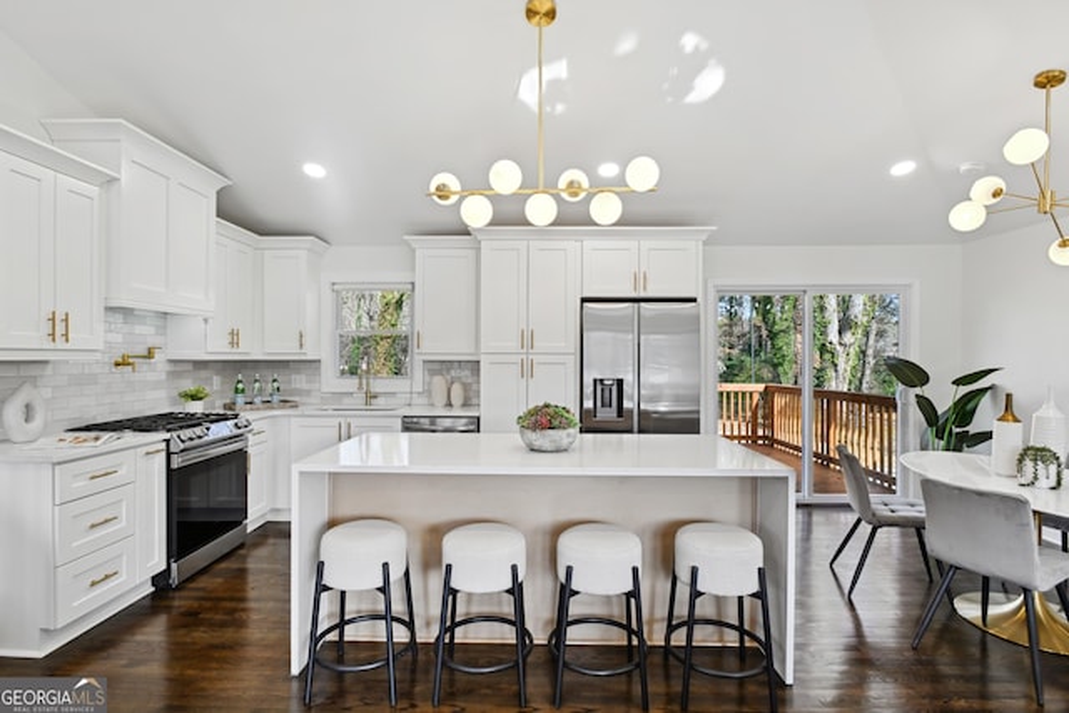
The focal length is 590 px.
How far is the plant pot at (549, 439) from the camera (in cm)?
261.7
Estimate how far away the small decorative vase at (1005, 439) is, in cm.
284.8
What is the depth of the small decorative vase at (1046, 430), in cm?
275.0
